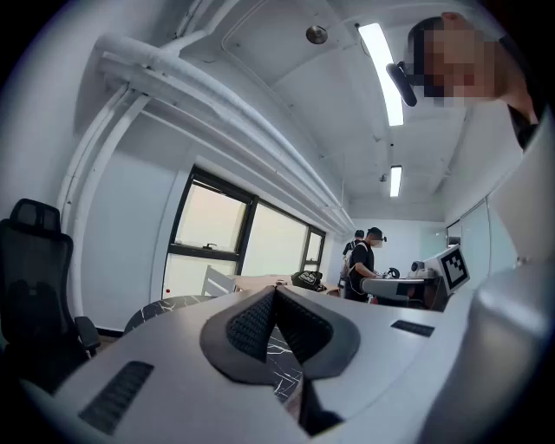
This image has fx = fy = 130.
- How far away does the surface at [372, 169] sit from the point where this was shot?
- ~260.1 centimeters
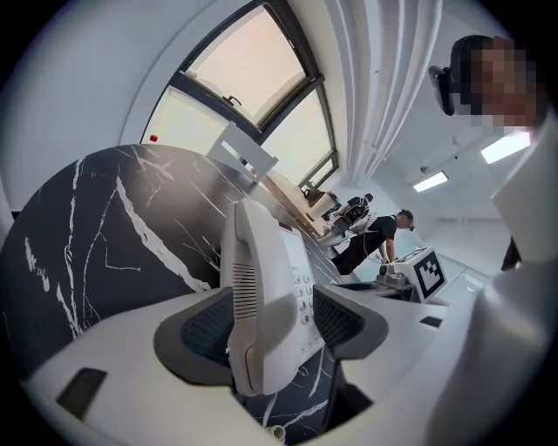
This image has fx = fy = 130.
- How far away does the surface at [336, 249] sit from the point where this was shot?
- ~412.3 centimeters
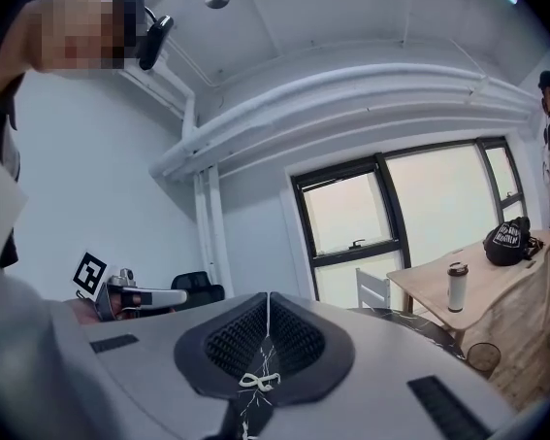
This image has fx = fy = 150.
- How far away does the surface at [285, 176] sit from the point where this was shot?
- ~126.3 centimeters
